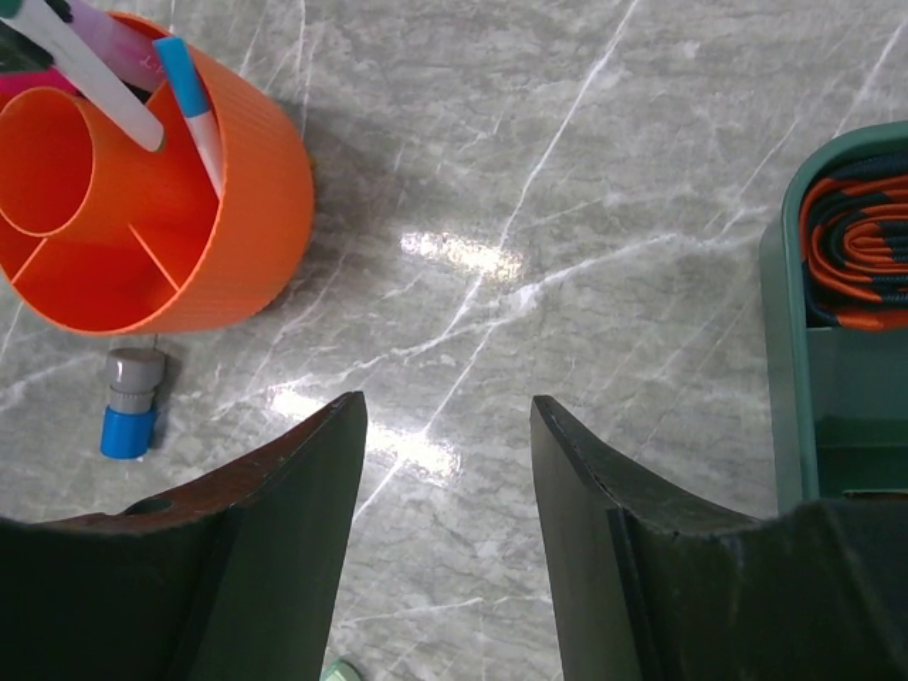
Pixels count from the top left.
Input: Give the horizontal offset in the image from the fingertips to the green tray near (837,379). Answer in m. Tell me briefly.
Output: Probably 0.175 m right.
Input: Compute the distance along the gripper's forward axis from the finger tips to the green tray near (837,379). Answer in m. Tell me briefly.
Output: I'd say 0.067 m.
Input: fingertips to the orange holder near (121,241), forward component along the approach axis only (m)? Tell me briefly.
Output: The orange holder near (121,241): 0.115 m.
Input: Relative to the TCP, is the orange holder near (121,241) off to the right? Reply YES or NO.
Output: NO
